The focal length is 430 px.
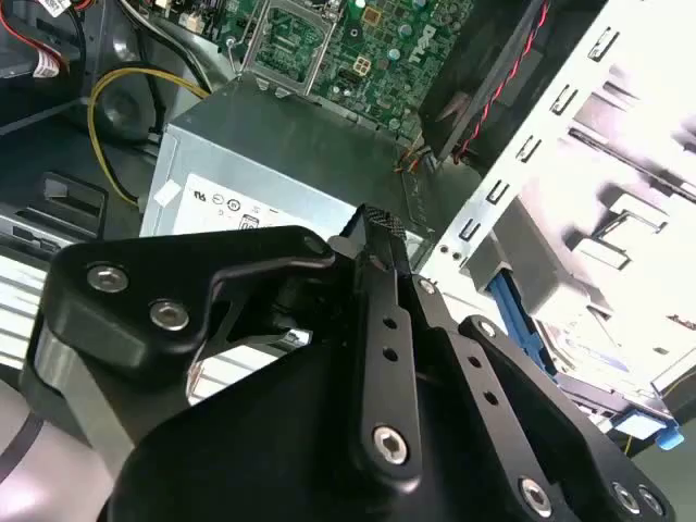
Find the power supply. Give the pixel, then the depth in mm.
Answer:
[284,152], 228 mm

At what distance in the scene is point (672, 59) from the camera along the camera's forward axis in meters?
0.314

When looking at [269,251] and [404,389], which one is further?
[269,251]

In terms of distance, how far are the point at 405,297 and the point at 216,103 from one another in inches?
6.95

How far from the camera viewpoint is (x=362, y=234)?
0.478 feet

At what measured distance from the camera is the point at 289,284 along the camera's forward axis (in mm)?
106

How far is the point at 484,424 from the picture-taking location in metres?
0.074

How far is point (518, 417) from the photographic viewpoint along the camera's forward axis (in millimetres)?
101

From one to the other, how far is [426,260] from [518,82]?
89mm

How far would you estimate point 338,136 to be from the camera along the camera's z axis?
0.950 feet

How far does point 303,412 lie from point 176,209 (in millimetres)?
174

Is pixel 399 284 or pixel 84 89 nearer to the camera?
pixel 399 284

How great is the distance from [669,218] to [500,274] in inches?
6.05

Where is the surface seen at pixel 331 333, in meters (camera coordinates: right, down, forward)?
(-0.004, 0.019, 0.110)

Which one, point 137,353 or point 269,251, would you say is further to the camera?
point 269,251

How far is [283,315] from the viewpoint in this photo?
10.9 cm

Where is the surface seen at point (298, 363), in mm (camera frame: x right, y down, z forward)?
(-9, 20, 83)

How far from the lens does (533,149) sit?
0.589 ft
